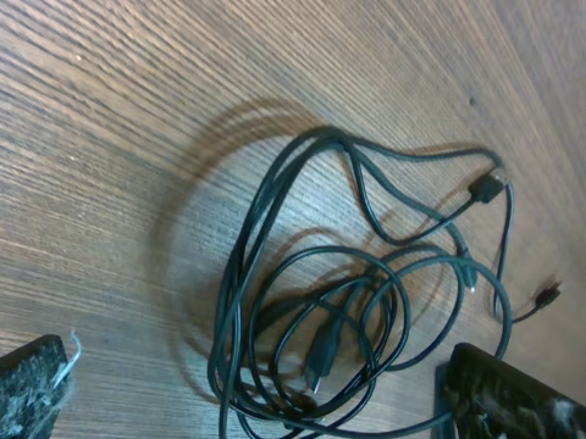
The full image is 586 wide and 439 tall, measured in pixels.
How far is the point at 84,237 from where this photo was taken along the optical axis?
5.46 inches

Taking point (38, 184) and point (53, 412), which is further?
point (38, 184)

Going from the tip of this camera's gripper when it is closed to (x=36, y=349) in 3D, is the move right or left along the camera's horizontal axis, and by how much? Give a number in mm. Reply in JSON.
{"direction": "left", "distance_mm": 46}

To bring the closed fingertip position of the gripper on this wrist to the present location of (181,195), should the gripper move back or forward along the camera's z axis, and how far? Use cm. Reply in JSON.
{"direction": "forward", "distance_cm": 5.9}

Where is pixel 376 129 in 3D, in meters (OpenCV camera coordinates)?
(0.041, -0.044, 0.200)

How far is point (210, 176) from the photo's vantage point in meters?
0.16

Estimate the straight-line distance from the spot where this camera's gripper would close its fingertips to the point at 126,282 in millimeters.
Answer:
83

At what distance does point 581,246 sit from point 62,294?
44.9 centimetres

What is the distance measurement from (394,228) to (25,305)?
187 millimetres

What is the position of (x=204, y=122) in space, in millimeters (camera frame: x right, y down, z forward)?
(-34, -37, 149)

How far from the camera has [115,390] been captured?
0.553 ft

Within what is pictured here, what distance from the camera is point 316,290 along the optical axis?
0.713ft

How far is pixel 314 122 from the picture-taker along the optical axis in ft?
0.58

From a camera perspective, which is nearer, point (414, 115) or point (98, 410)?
point (98, 410)

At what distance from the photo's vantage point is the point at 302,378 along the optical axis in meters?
0.24

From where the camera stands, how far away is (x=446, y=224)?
25.9 centimetres

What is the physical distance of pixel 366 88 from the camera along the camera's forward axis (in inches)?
7.37

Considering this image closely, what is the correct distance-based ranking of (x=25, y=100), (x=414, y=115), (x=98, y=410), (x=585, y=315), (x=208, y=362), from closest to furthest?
(x=25, y=100)
(x=98, y=410)
(x=208, y=362)
(x=414, y=115)
(x=585, y=315)

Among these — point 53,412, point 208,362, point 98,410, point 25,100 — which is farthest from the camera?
point 208,362

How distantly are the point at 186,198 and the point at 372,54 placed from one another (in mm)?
106

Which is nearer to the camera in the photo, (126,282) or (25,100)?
(25,100)

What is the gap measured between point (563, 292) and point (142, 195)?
0.44 meters

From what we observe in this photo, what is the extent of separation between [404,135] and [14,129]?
6.87 inches

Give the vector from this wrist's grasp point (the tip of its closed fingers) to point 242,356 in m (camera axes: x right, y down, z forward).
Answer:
(-0.018, 0.036, 0.106)

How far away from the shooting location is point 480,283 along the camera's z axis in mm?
316

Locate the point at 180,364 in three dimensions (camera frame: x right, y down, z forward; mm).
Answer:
(-53, 68, 183)

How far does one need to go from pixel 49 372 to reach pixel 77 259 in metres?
0.07
